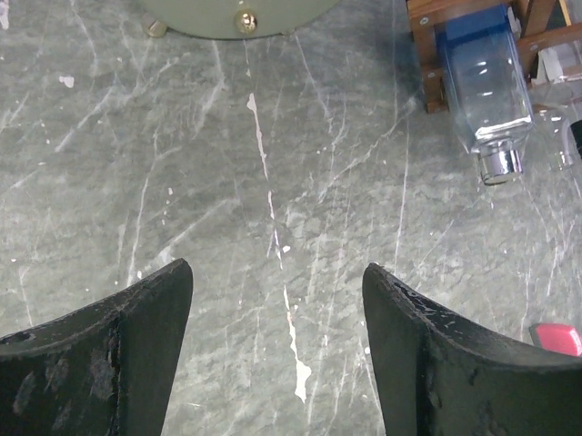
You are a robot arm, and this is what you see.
Check: point <527, 302> nearer than 10 inches to camera? Return a boolean.
Answer:
false
How far from the camera would you say point <304, 208> is?
Answer:
about 16.9 inches
Determine whether point <211, 92> is located at a distance greater than 10 inches from the camera. Return a boolean.
Answer:
true
Between point <5, 326> and point <322, 166>, what's closest to the camera?
Answer:
point <5, 326>
Order point <307, 139> and point <254, 364> by distance to the camera: which is closest?
Answer:
point <254, 364>
How far apart, point to point, are point <254, 364> and point <322, 166>?
Answer:
about 8.9 inches
